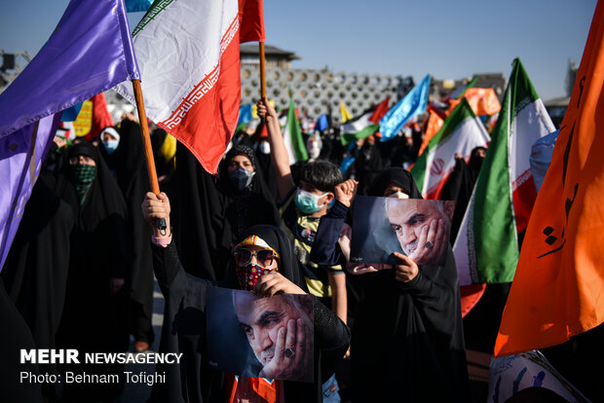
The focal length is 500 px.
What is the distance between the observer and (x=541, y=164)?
2637mm

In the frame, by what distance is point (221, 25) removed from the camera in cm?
234

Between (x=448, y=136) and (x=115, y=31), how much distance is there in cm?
363

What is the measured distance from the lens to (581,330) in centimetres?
139

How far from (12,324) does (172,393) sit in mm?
739

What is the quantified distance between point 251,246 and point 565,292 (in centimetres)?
105

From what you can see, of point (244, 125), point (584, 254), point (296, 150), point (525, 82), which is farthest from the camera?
point (244, 125)

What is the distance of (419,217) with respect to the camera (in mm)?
1959

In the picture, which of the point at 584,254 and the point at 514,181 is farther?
the point at 514,181

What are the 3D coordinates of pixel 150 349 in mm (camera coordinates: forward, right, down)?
(3963, -1212, 1189)

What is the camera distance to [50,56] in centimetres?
183

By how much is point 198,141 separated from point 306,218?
36.1 inches

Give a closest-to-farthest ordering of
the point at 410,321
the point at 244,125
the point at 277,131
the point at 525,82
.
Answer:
the point at 410,321, the point at 277,131, the point at 525,82, the point at 244,125

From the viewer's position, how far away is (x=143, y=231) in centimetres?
364

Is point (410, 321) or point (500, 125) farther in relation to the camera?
point (500, 125)

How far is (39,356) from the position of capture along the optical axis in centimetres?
257

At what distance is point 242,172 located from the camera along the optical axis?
117 inches

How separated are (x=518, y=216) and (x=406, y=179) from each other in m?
1.51

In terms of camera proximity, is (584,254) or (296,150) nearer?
(584,254)

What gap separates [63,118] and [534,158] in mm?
2751

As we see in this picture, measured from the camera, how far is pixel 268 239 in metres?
1.91

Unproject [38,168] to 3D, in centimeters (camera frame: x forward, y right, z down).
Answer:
(202, -108, -13)

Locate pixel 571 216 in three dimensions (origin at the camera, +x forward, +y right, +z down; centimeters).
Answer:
(149, 81, 5)
